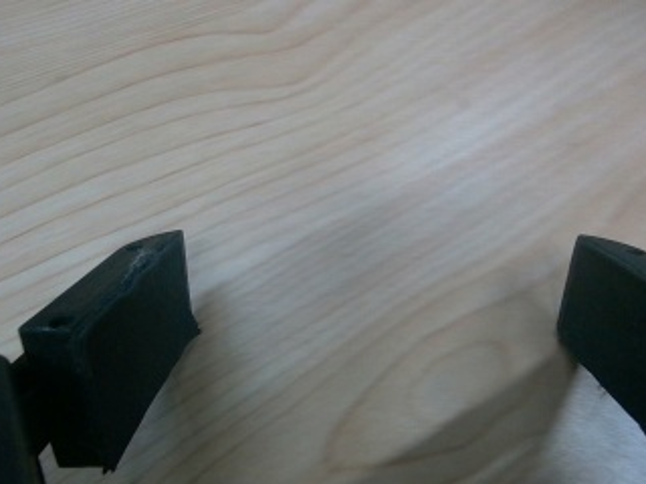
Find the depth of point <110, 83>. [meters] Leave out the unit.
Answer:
0.137
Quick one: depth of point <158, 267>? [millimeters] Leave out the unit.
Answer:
79
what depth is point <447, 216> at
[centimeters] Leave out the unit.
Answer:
11.2
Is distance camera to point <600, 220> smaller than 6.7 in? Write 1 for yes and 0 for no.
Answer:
1
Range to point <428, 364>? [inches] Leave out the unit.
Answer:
3.8
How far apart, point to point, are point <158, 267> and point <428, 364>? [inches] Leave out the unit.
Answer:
2.4
